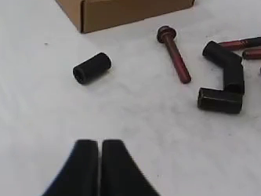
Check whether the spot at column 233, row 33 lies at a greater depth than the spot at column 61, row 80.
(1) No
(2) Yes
2

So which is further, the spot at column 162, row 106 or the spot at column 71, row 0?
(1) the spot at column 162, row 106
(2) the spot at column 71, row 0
2

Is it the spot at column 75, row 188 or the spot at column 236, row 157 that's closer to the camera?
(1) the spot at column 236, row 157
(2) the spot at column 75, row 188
2

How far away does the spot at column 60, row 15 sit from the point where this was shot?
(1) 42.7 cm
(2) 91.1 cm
1

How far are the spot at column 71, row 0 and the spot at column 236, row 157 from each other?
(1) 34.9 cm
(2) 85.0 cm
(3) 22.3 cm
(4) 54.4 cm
3

